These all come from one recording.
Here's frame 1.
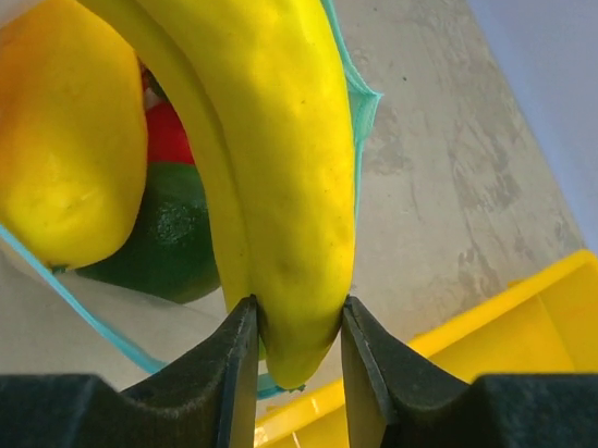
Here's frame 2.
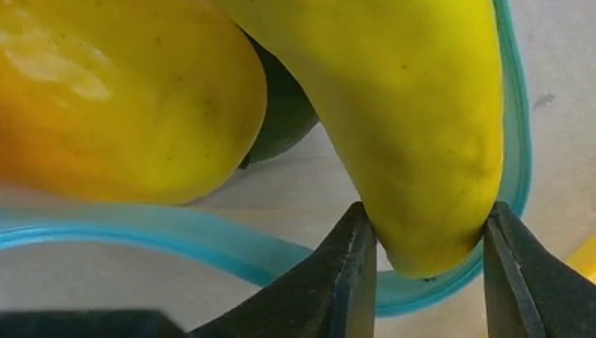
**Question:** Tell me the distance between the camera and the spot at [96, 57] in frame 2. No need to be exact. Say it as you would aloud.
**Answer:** twelve centimetres

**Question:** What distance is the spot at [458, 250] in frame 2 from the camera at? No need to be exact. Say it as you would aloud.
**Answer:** thirteen centimetres

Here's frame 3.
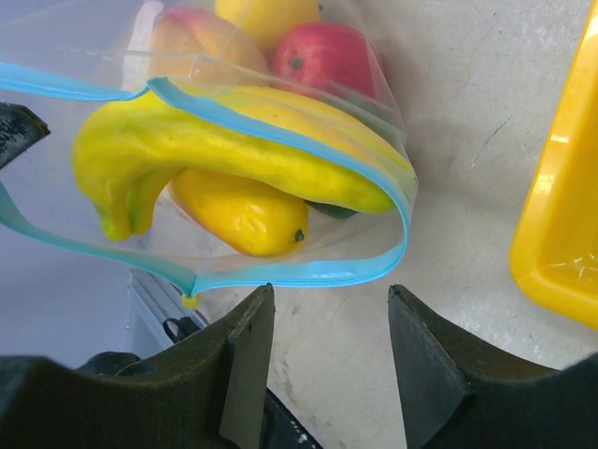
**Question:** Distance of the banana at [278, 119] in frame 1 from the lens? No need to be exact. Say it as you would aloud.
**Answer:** eleven centimetres

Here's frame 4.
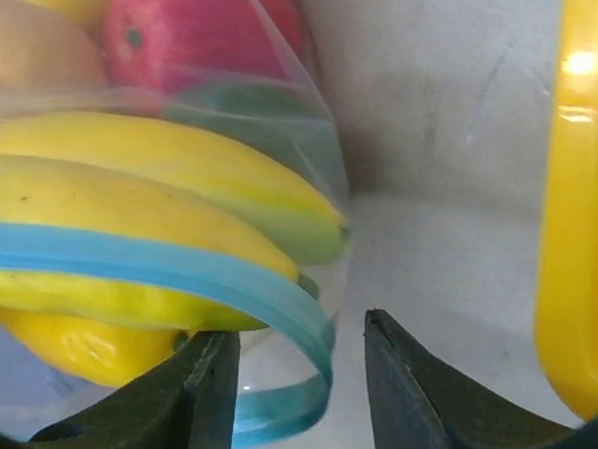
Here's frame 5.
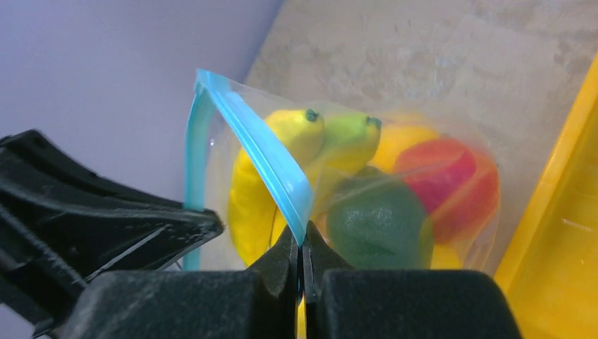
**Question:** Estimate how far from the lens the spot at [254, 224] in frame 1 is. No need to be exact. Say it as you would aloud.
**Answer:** twelve centimetres

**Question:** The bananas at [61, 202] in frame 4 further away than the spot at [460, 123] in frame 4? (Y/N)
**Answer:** N

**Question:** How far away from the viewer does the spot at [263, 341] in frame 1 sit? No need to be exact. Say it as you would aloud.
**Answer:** fourteen centimetres

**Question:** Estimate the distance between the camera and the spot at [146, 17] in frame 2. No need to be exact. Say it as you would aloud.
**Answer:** twelve centimetres

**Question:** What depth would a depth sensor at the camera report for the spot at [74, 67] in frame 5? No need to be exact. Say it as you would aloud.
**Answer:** forty-five centimetres

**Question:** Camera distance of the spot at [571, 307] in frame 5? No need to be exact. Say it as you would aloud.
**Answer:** twenty-five centimetres

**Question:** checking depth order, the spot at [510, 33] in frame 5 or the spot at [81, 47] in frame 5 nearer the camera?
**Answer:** the spot at [510, 33] in frame 5

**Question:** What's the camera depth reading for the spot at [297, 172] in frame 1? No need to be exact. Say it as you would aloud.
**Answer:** eleven centimetres

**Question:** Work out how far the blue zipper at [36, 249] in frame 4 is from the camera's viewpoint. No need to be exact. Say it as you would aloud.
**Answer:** eleven centimetres

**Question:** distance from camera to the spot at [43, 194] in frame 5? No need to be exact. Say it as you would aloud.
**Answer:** fifteen centimetres

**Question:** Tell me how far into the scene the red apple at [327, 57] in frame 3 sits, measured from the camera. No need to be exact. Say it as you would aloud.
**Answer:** twenty-five centimetres

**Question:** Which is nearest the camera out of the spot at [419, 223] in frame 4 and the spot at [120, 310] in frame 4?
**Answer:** the spot at [120, 310] in frame 4

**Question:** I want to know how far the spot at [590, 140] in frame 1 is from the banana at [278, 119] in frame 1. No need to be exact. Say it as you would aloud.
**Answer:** fifty-three centimetres

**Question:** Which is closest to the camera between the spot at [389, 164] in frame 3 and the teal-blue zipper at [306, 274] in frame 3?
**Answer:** the spot at [389, 164] in frame 3

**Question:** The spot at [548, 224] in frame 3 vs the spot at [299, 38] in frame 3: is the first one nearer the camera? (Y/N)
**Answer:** Y

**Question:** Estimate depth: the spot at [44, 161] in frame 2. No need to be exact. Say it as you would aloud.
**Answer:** thirteen centimetres

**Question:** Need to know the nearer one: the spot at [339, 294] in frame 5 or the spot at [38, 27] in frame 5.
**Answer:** the spot at [339, 294] in frame 5

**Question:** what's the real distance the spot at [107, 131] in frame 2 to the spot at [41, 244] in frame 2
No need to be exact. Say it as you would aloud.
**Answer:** twelve centimetres

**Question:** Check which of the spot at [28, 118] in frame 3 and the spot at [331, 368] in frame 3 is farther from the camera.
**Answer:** the spot at [331, 368] in frame 3

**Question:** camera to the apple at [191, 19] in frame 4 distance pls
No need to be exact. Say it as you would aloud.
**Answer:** twenty-one centimetres

